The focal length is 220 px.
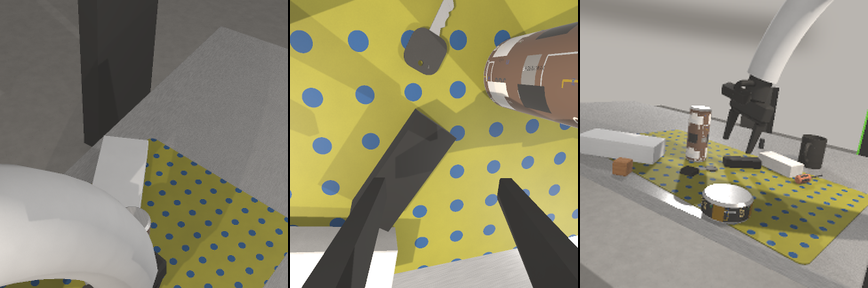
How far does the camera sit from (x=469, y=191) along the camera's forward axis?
208 millimetres

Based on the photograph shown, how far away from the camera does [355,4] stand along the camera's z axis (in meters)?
0.143

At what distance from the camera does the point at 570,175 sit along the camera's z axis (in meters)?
0.231

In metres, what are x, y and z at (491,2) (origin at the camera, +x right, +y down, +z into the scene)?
(0.041, -0.101, 0.162)

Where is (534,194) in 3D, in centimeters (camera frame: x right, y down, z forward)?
(10.1, 5.1, 22.7)

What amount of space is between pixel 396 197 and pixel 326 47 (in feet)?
0.375

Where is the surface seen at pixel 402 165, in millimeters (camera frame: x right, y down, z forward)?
(-23, 16, 162)

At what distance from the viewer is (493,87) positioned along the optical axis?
16.3cm

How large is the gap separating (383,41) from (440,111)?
6.4 cm

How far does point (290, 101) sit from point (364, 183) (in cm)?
7.9

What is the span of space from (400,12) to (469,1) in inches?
1.97

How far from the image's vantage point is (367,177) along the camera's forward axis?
0.590ft

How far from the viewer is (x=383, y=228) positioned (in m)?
0.174

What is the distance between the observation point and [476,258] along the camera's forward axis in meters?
0.239

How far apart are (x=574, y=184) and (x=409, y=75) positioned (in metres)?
0.202

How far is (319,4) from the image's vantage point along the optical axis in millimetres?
138

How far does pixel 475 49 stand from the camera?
6.69 inches
